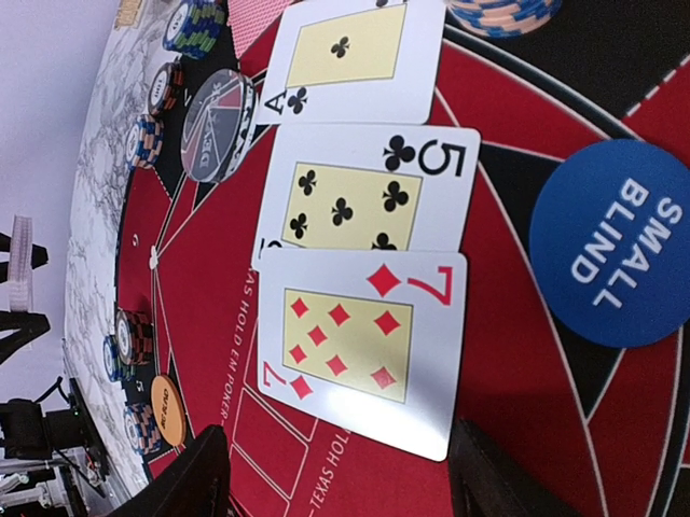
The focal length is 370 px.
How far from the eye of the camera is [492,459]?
2.76 inches

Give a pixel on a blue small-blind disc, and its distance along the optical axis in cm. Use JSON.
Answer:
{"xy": [616, 242], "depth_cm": 6.9}

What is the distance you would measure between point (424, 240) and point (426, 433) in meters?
0.059

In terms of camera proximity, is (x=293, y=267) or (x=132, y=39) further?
(x=132, y=39)

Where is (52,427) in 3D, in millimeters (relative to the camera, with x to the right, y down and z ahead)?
(-416, 251, 394)

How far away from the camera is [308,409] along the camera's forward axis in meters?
0.134

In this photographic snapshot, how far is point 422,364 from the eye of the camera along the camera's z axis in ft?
0.344

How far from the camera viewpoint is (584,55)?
74 millimetres

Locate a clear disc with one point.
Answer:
[217,125]

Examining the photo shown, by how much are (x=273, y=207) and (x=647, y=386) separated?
0.142 metres

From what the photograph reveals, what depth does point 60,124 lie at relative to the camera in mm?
490

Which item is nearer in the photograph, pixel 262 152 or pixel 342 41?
pixel 342 41

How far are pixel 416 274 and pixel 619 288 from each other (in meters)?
0.057

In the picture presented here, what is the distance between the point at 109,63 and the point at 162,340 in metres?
0.453

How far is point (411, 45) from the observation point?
0.110 meters

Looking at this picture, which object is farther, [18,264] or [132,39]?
[132,39]

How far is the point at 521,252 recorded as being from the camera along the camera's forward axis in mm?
88

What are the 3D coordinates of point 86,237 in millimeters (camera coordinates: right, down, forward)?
(-325, -24, 410)

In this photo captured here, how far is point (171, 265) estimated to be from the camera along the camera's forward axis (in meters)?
0.213
